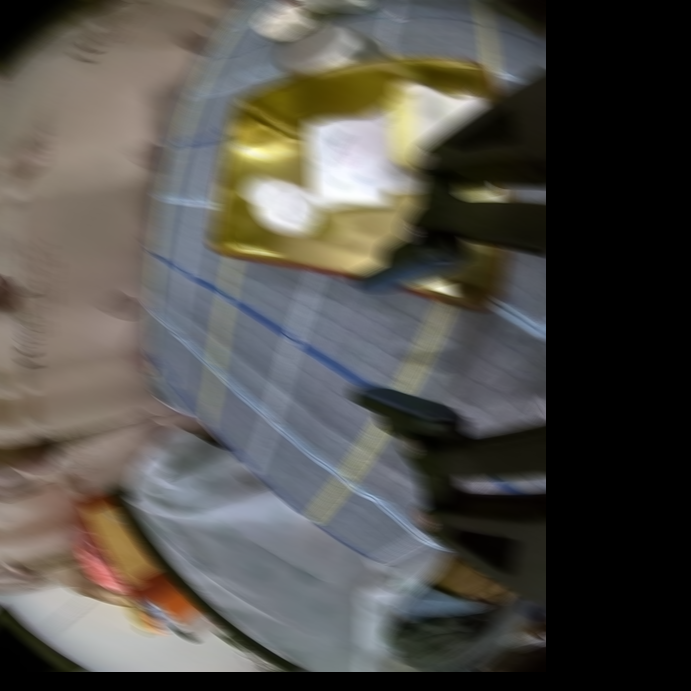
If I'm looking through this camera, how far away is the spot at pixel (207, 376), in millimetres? About 361 mm from the camera.
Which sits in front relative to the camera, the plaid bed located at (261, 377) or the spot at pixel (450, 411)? The spot at pixel (450, 411), I think.
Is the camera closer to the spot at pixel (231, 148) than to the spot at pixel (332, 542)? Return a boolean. True
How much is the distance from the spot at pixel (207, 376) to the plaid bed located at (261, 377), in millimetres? roughly 116 mm
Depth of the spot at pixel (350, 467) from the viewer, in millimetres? Estimated at 228 mm.
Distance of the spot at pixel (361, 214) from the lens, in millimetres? 182 mm or so.
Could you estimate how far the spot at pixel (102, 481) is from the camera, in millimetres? I'd say 511 mm.
